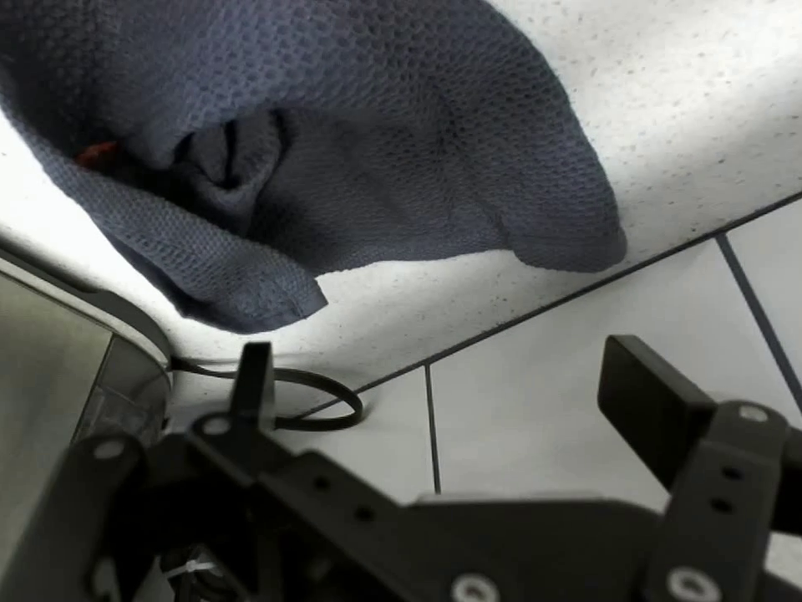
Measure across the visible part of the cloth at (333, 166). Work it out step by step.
True span ≈ 23.8 cm
Opposite edges: (43, 166), (600, 166)
Span in the image = 600 - 43 = 557 px
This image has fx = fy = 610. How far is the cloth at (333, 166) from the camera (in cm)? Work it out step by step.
Distance from the camera = focal length * true span / span in the image = 610 * 23.8 / 557 = 26.1 cm
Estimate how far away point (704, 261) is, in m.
0.332
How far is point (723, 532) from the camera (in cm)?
7.6
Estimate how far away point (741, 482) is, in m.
0.086
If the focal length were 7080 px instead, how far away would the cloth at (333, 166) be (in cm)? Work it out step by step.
Distance from the camera = focal length * true span / span in the image = 7080 * 23.8 / 557 = 302.5 cm
